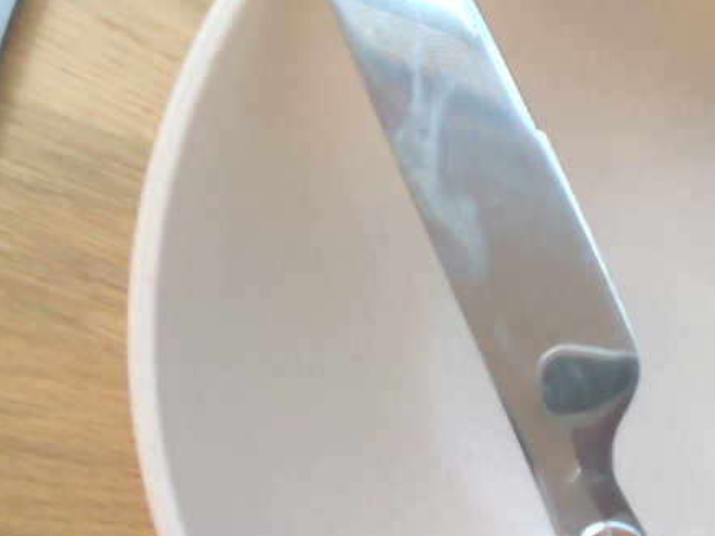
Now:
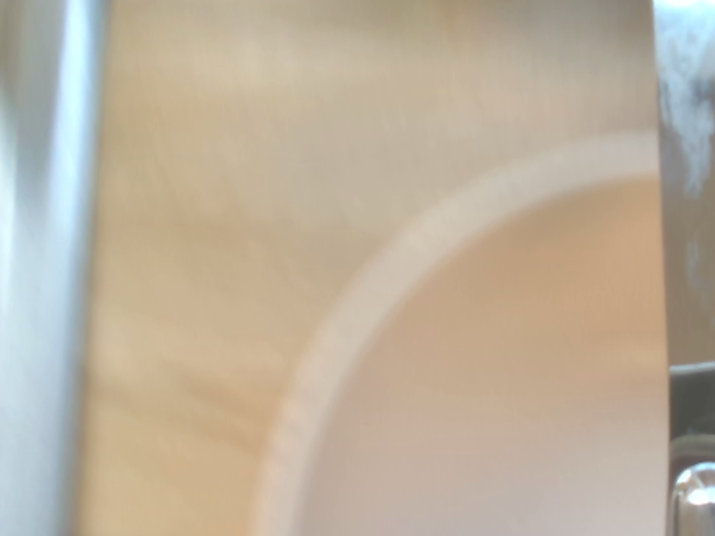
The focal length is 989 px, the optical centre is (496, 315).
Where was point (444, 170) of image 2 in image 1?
out of view
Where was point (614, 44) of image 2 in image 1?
out of view
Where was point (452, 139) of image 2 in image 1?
out of view
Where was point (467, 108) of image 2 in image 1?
out of view
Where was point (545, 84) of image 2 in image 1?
out of view
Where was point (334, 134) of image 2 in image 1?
out of view
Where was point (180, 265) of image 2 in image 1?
out of view
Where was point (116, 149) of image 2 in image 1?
out of view
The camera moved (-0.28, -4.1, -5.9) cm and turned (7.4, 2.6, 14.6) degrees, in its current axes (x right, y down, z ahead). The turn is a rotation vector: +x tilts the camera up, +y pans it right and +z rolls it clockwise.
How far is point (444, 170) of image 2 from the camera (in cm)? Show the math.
In image 1: out of view, so can't triangulate
Estimated depth ~ 31.4 cm
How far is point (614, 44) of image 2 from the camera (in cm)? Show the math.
In image 1: out of view, so can't triangulate
Estimated depth ~ 32.0 cm
